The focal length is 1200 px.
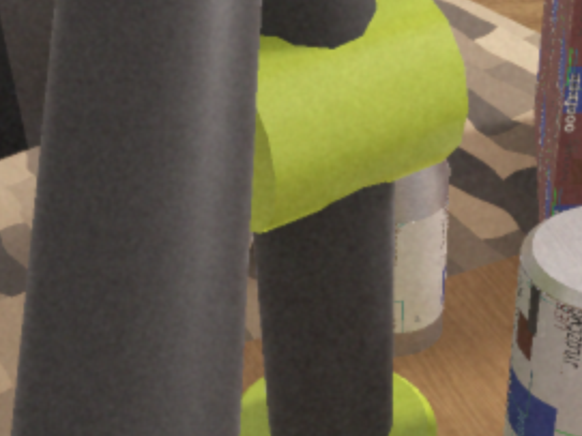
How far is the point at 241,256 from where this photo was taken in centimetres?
27.9

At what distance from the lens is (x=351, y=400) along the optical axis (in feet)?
1.536

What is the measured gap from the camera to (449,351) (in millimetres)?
595

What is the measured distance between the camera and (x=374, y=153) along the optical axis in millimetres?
400

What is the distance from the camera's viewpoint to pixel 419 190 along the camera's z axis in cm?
54.2

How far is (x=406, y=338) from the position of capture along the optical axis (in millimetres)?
588
